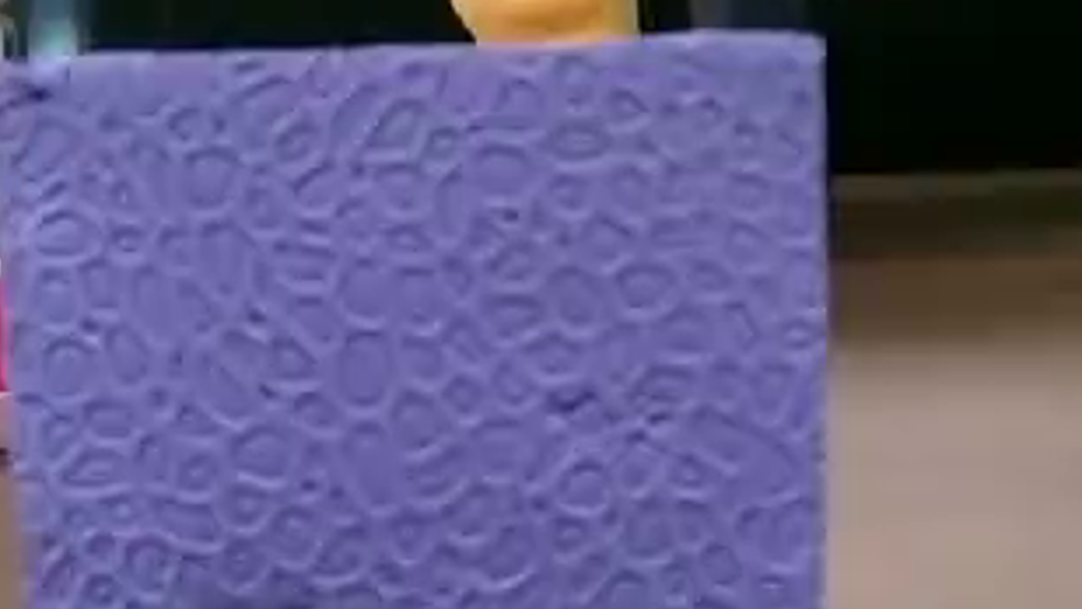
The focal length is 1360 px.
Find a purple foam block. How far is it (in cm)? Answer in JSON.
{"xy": [414, 355], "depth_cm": 9.4}
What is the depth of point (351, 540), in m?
0.096
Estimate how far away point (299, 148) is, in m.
0.092
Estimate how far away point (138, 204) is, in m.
0.092
